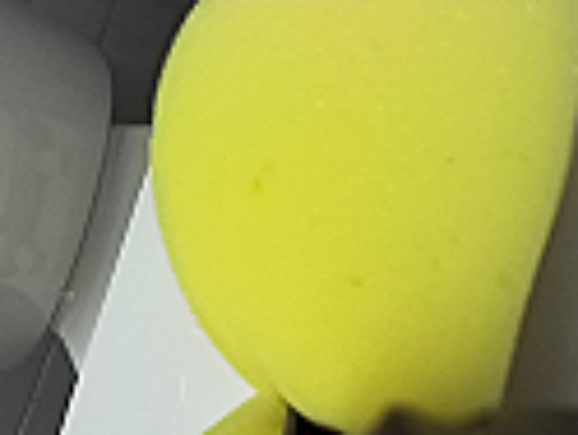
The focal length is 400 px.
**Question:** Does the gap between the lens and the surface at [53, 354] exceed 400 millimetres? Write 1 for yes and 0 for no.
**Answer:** 1

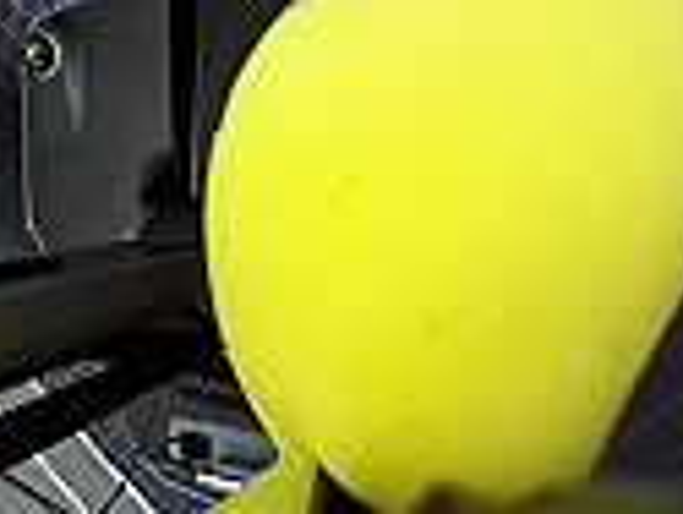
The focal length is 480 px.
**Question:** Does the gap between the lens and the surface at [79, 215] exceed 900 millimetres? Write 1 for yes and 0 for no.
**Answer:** 0

